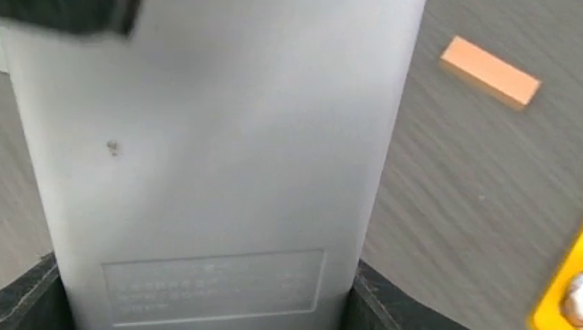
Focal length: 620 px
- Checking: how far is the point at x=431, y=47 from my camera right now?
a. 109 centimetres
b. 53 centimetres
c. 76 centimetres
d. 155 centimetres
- b
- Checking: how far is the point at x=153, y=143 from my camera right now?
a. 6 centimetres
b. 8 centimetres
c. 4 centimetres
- b
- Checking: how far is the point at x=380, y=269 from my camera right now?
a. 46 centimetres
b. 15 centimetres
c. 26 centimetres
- a
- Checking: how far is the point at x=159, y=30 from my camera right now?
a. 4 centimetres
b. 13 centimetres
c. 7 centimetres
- c
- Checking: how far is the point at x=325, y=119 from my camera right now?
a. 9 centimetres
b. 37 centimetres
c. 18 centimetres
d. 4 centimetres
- a
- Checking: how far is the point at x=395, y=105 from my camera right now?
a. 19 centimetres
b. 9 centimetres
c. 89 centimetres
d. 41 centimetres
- b
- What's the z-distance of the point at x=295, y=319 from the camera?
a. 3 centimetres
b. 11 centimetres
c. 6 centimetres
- b
